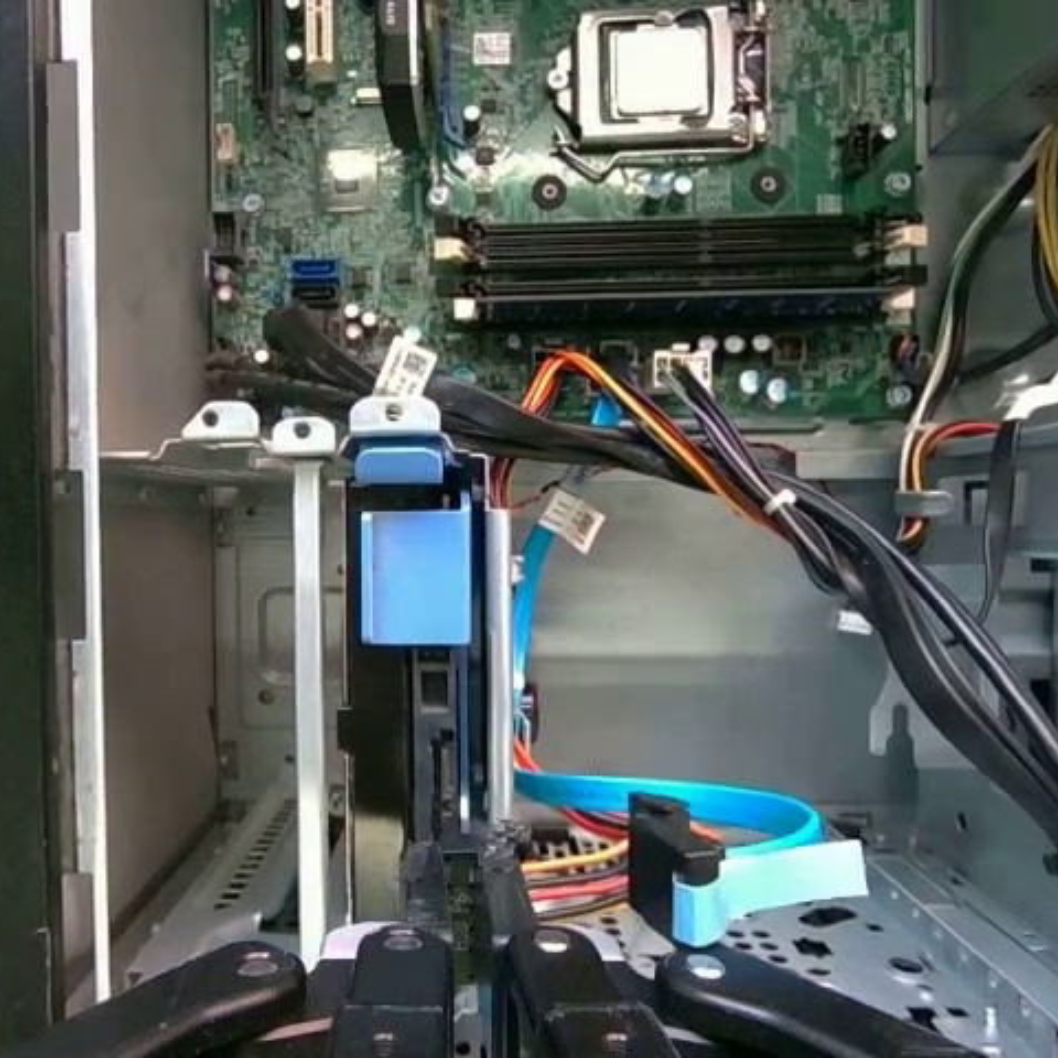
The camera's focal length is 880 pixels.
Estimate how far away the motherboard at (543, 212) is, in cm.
30.0
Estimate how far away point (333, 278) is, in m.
0.30
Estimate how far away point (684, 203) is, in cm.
29.9
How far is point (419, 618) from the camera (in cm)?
16.8
